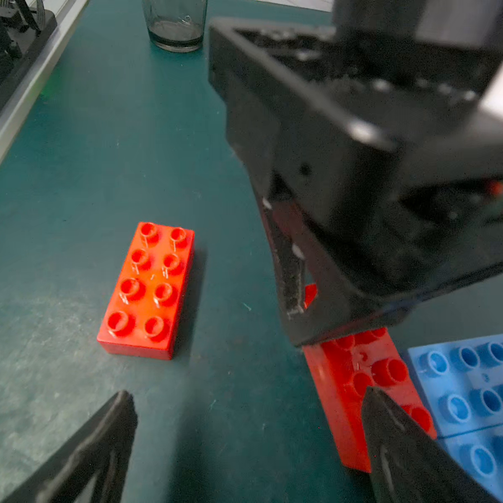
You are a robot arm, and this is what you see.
Tell me the distance between the camera and the blue brick at (x=483, y=385). Answer in centimetres. Digits only.
12.9

With respect to the gripper, is the blue brick at (x=483, y=385) located on the left or on the right?
right

